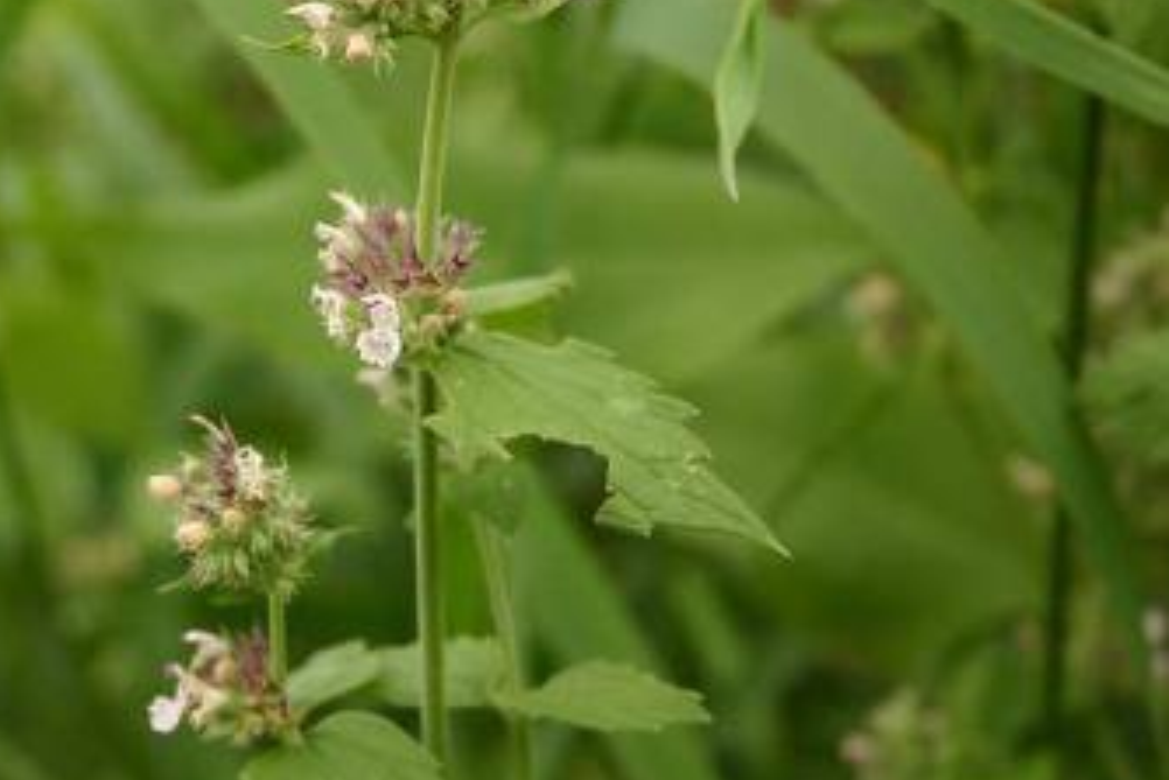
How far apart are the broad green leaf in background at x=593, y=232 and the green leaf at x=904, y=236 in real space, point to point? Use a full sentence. The green leaf at x=904, y=236 lies at a distance from the broad green leaf in background at x=593, y=232 of about 86 mm.
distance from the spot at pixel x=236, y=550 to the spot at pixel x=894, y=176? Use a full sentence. The spot at pixel x=236, y=550 and the spot at pixel x=894, y=176 sit about 111 mm from each other.
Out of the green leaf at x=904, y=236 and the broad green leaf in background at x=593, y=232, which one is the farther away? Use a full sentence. Out of the green leaf at x=904, y=236 and the broad green leaf in background at x=593, y=232, the one further from the camera is the broad green leaf in background.
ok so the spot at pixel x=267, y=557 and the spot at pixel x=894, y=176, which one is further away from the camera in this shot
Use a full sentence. Between the spot at pixel x=267, y=557 and the spot at pixel x=894, y=176, the one lying at greater depth is the spot at pixel x=894, y=176.
